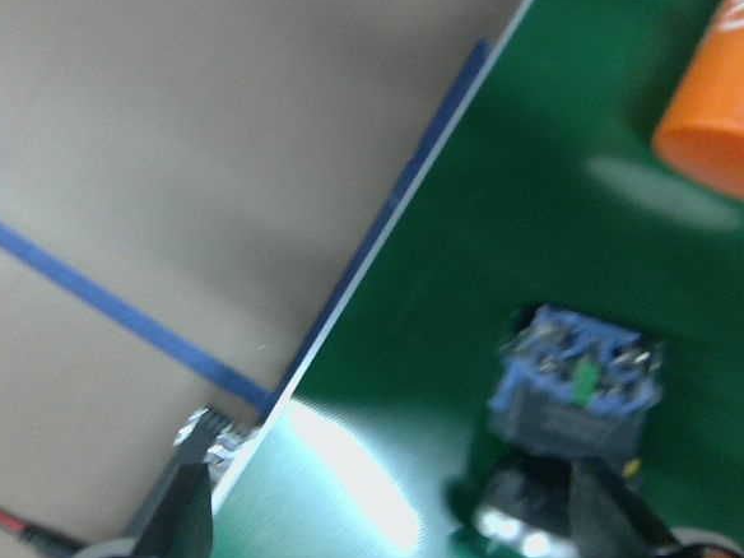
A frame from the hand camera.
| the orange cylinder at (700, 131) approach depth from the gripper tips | 0.6 inches |
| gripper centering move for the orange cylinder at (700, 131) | Right: 3.5 inches, up: 3.7 inches |
